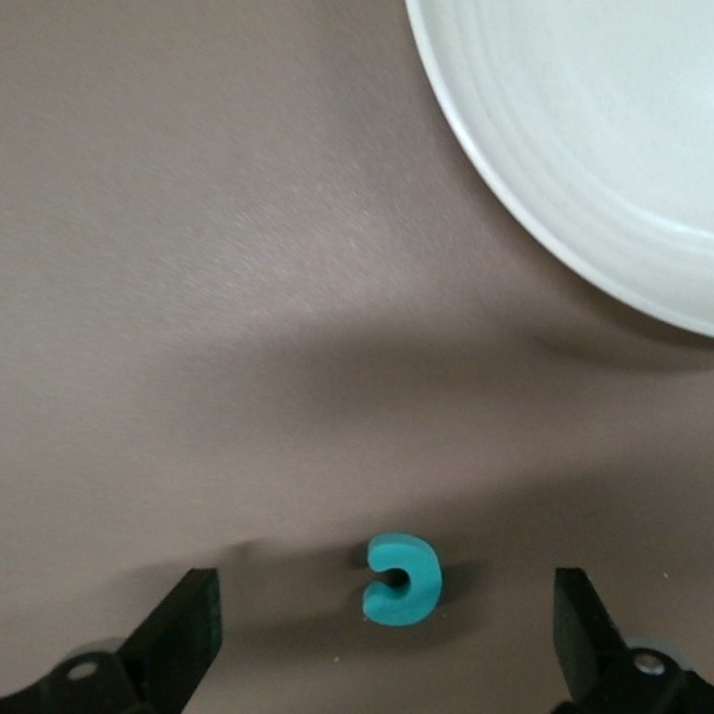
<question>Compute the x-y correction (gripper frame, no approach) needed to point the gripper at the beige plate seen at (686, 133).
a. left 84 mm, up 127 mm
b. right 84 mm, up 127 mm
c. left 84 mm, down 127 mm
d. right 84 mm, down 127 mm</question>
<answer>b. right 84 mm, up 127 mm</answer>
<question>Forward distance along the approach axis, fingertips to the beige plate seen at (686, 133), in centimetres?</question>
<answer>0.7 cm</answer>
